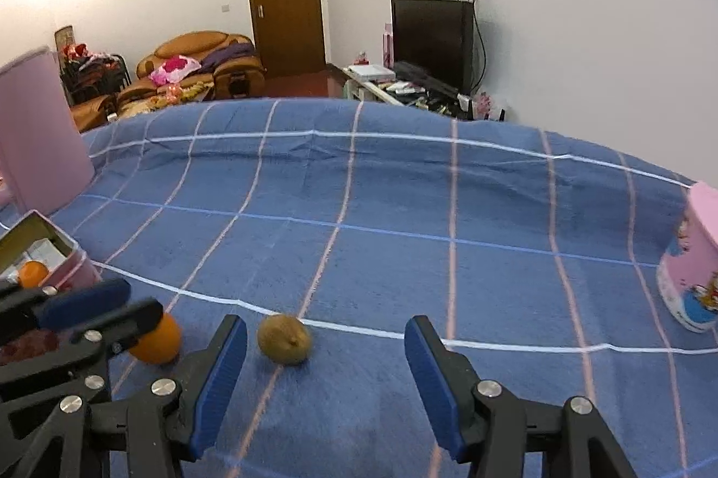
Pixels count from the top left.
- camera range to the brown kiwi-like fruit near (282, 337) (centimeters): 16.3
